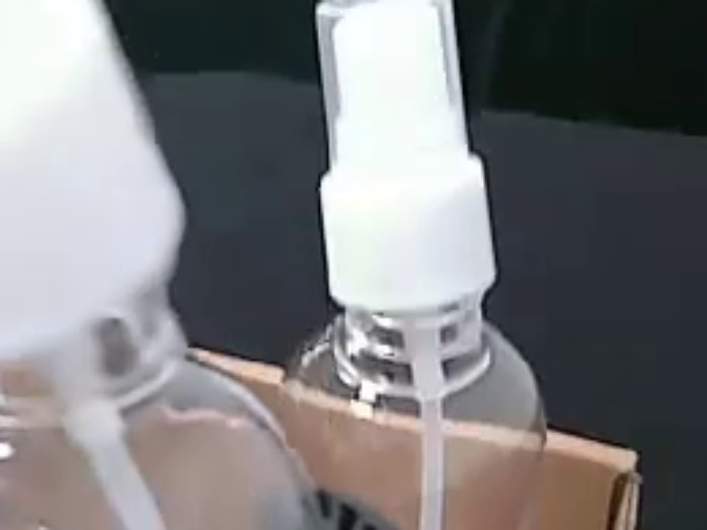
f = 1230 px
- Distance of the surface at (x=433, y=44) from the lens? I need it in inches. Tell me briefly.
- The camera is separated from the surface at (x=433, y=44) by 6.6 inches.
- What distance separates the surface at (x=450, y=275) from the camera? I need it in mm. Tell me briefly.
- Measured from the camera, the surface at (x=450, y=275) is 176 millimetres away.
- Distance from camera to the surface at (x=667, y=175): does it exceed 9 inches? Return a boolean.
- true
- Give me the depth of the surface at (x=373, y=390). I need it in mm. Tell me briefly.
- The z-distance from the camera to the surface at (x=373, y=390) is 189 millimetres.
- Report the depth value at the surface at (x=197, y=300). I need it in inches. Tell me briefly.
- Measured from the camera, the surface at (x=197, y=300) is 13.9 inches away.
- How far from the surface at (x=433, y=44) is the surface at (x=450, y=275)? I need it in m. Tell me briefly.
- From the surface at (x=450, y=275) to the surface at (x=433, y=44) it is 0.032 metres.
